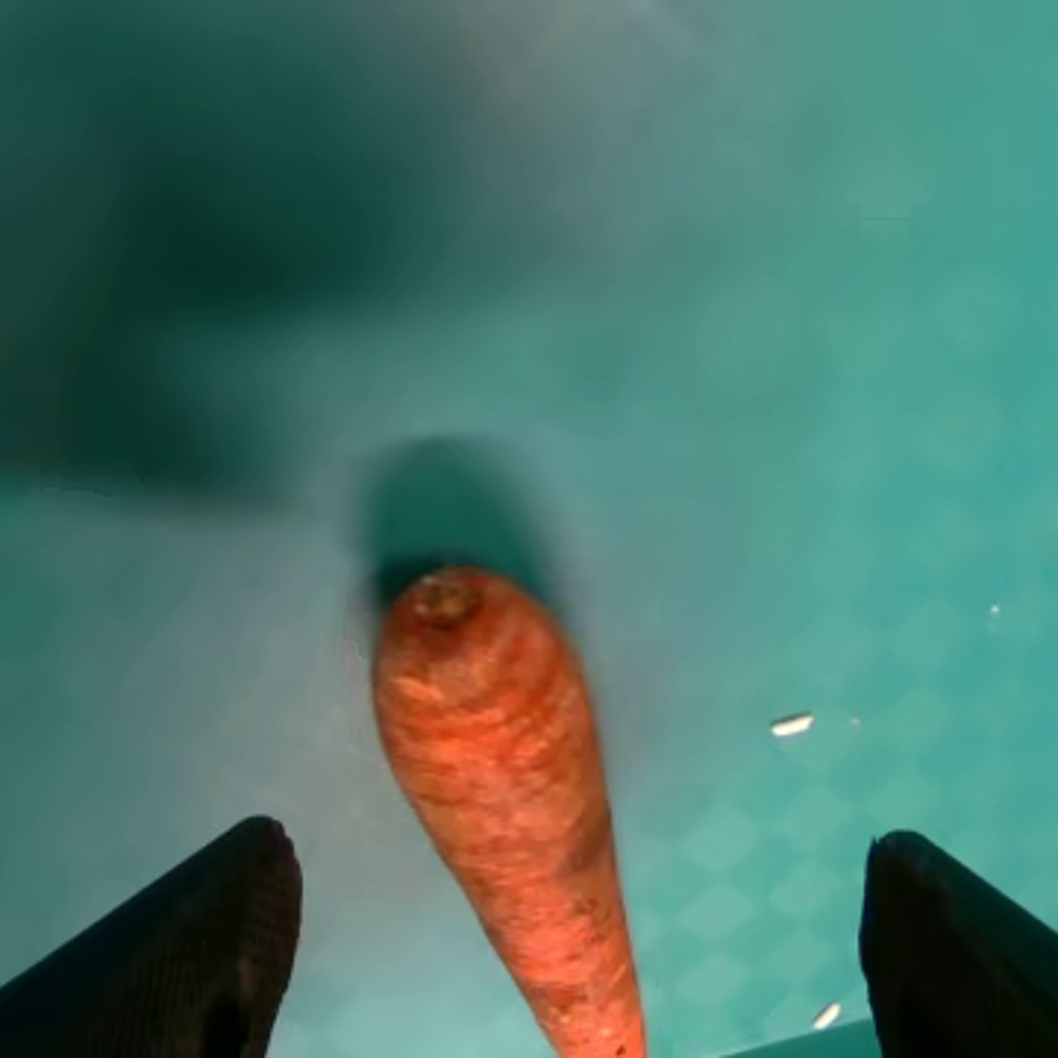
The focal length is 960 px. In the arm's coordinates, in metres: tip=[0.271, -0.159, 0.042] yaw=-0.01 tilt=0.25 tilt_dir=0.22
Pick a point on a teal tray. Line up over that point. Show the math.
Teal tray: at (859, 321)
Where the gripper would land: (530, 738)
Offset right in the image ≈ 0.052 m
Offset up in the image ≈ 0.044 m
Image right, in the arm's axes = (cos(yaw), sin(yaw)) = (cos(-0.01), sin(-0.01)) = (1.000, -0.010)
Image up, in the arm's axes = (-sin(yaw), cos(yaw)) = (0.010, 1.000)
Move = offset right * image right + offset up * image up = 0.052 * (1.000, -0.010) + 0.044 * (0.010, 1.000) = (0.052, 0.043) m
Target = tip + move = (0.271, -0.159) + (0.052, 0.043) = (0.323, -0.116) m
Length of the move = sqrt(0.052^2 + 0.043^2) = 0.067 m
Lined up before moving (within 0.02 m)? 0.067 >= 0.02, so no
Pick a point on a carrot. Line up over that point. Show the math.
Carrot: at (480, 692)
Where the gripper would land: (530, 738)
Offset right in the image ≈ -0.006 m
Offset up in the image ≈ 0.007 m
Image right, in the arm's axes = (cos(yaw), sin(yaw)) = (cos(-0.01), sin(-0.01)) = (1.000, -0.010)
Image up, in the arm's axes = (-sin(yaw), cos(yaw)) = (0.010, 1.000)
Move = offset right * image right + offset up * image up = -0.006 * (1.000, -0.010) + 0.007 * (0.010, 1.000) = (-0.006, 0.007) m
Target = tip + move = (0.271, -0.159) + (-0.006, 0.007) = (0.265, -0.152) m
Length of the move = sqrt((-0.006)^2 + 0.007^2) = 0.009 m
Lined up before moving (within 0.02 m)? 0.009 < 0.02, so yes
